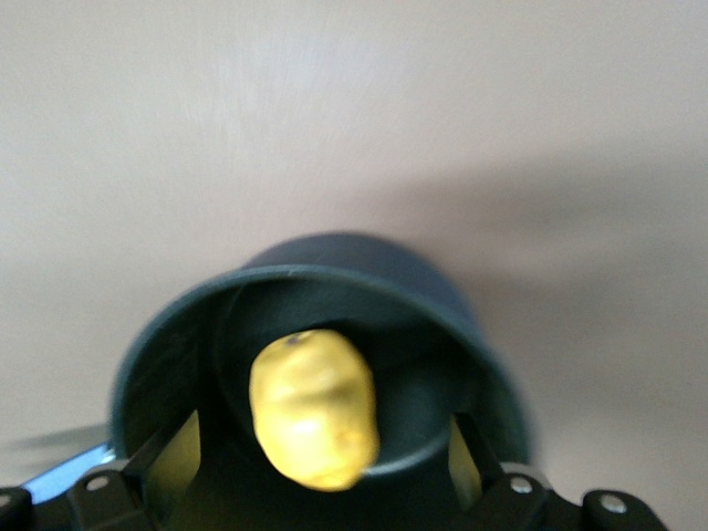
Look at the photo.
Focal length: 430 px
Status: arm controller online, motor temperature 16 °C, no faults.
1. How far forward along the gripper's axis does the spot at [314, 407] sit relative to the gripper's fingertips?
approx. 26 millimeters
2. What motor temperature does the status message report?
The motor temperature is reported as 16 °C.
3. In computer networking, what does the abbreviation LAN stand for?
Local area network
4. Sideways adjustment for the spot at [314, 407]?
8 millimeters left
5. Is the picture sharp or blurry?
Blurry
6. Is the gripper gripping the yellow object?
No, there is a visible gap between the yellow object and each of the fingers.
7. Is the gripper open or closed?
Open
